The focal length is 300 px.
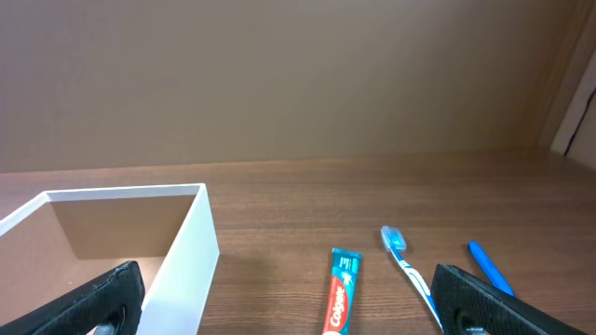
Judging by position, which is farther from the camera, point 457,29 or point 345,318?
point 457,29

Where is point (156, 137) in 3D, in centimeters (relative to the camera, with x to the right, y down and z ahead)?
(-27.8, -5.9, 60.5)

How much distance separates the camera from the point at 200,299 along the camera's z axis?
304mm

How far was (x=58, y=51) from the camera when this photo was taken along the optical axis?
52.5 cm

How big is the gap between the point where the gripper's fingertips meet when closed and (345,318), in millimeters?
208

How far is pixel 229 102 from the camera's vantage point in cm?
57.7

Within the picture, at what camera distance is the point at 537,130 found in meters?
0.618

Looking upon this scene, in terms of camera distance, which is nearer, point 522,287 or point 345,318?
point 345,318

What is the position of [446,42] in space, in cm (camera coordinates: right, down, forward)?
(27.1, -22.2, 53.7)

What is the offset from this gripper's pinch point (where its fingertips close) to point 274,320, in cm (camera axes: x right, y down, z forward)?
(-2.0, 11.4, 19.6)

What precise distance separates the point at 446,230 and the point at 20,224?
0.487m

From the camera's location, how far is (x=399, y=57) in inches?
21.50

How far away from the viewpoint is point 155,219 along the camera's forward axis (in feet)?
1.156

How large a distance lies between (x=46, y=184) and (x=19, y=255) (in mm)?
355

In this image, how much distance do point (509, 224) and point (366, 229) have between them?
19.5cm

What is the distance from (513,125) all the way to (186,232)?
25.87 inches

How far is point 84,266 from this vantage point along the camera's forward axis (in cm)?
36.6

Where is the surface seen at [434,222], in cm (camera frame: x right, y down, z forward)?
(19.3, 7.8, 41.8)

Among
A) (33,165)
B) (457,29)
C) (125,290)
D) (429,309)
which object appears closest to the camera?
(125,290)

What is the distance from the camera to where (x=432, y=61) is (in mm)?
551

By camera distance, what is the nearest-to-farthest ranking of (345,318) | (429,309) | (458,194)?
(345,318), (429,309), (458,194)

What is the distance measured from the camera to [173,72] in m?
0.547

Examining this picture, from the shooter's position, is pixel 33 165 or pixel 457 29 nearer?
pixel 457 29

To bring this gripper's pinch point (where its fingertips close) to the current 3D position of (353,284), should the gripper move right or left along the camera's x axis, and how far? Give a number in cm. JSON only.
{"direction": "right", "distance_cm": 6.1}

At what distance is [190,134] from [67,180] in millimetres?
256

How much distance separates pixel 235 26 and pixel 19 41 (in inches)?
14.69

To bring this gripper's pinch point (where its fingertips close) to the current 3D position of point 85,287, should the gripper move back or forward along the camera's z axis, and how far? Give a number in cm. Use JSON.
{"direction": "back", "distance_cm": 2.2}
